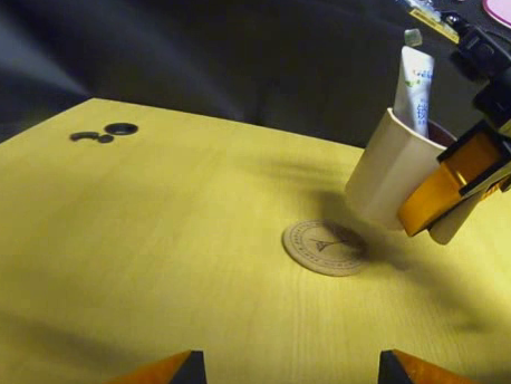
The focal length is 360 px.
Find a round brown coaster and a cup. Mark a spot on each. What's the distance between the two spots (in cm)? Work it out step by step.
Round brown coaster: at (325, 246), depth ≈ 34.9 cm
Cup: at (394, 168), depth ≈ 29.8 cm
Offset across the image ≈ 10.0 cm
Depth offset = 34.9 − 29.8 = 5.1 cm
Straight-line distance = √(offset across the image² + depth offset²) = √(10.0² + 5.1²) = 11.2 cm
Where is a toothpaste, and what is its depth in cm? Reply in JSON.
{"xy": [414, 73], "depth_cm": 29.9}
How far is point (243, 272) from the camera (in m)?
0.29
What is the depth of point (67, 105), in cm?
53.9
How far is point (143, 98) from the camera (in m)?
0.57
